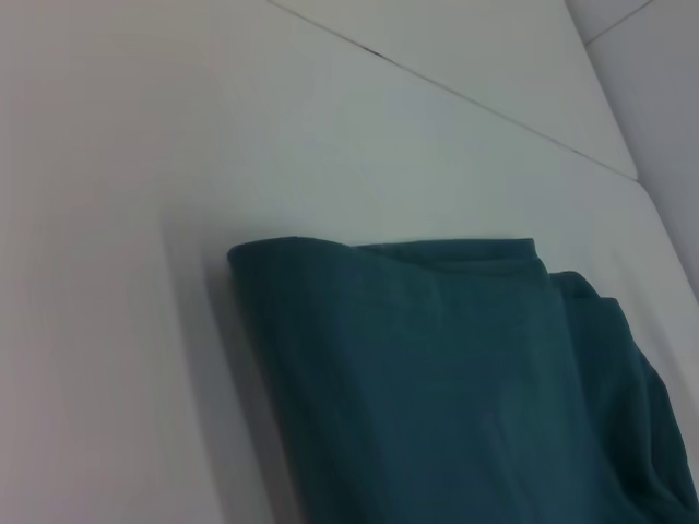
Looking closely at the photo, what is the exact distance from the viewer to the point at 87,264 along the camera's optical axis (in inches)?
8.40

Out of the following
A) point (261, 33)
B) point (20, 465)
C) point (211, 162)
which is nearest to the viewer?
point (20, 465)

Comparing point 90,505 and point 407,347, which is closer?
point 90,505

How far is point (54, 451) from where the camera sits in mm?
182

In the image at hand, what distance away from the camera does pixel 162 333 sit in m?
0.222

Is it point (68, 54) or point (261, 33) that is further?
point (261, 33)

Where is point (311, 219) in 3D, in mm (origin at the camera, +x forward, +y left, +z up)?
(303, 14, 21)

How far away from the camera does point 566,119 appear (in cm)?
64.7

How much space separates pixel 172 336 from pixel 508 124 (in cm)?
38.6

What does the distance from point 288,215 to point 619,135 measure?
598mm

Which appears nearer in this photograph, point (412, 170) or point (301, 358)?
point (301, 358)

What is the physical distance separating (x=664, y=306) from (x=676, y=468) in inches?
8.55

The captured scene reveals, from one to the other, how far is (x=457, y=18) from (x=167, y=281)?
16.14 inches

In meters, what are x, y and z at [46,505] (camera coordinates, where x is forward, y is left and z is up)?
(0.175, 0.077, -0.062)

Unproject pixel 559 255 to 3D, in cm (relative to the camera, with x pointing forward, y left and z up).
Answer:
(49.2, -16.0, 0.8)

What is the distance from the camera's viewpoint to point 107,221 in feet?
0.740

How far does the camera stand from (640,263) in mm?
621

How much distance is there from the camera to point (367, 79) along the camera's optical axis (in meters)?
0.397

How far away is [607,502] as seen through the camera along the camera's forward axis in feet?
1.239

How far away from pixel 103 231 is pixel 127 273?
0.053 feet

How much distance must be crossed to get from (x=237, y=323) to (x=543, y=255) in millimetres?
290

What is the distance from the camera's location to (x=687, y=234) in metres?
0.735

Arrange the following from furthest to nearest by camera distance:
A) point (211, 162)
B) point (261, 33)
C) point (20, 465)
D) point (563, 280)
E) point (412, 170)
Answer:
point (563, 280) > point (412, 170) > point (261, 33) > point (211, 162) > point (20, 465)
